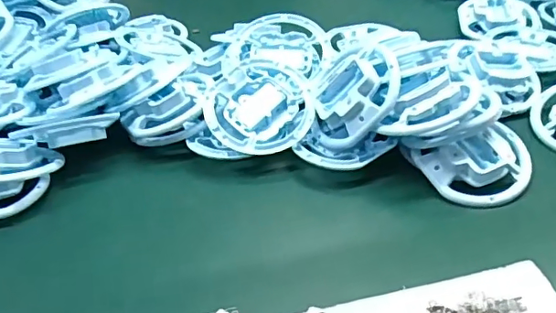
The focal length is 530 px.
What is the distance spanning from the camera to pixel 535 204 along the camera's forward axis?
1.539 feet

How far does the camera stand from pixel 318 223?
0.485 m

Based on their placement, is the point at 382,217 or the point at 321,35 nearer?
the point at 382,217

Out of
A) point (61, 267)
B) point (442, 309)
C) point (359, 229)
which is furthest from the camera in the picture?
point (359, 229)

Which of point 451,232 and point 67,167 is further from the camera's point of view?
point 67,167

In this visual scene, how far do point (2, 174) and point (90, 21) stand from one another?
302mm

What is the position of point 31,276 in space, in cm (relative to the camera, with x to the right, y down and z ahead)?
(-19.4, 9.5, 42.0)

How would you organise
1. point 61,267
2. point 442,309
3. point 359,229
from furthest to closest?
1. point 359,229
2. point 61,267
3. point 442,309

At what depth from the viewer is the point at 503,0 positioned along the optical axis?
0.730 meters

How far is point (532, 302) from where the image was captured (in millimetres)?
371

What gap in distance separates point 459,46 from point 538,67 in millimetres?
110

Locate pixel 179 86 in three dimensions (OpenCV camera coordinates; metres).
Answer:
(-0.098, -0.070, 0.531)

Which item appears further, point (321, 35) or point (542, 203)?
point (321, 35)

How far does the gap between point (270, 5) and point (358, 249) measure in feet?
1.761

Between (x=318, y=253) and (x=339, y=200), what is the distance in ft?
0.170

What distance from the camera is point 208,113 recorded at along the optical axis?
51.2cm

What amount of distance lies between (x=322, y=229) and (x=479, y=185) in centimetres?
14.5

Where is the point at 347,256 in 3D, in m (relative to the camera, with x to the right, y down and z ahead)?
(0.062, 0.089, 0.476)

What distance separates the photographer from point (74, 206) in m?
0.483

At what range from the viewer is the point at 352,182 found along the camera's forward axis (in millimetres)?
499

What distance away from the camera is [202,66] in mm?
617

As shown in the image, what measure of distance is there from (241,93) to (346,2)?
1.314ft

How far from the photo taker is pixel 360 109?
1.563 ft
